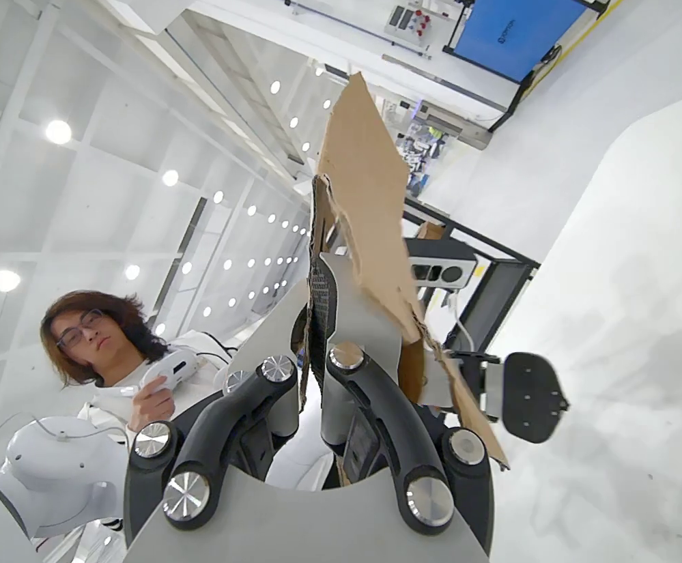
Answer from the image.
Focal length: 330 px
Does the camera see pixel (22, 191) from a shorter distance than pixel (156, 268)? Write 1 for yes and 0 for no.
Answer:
1
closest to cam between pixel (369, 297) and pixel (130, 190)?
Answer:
Pixel (369, 297)
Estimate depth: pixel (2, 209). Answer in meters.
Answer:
2.53m
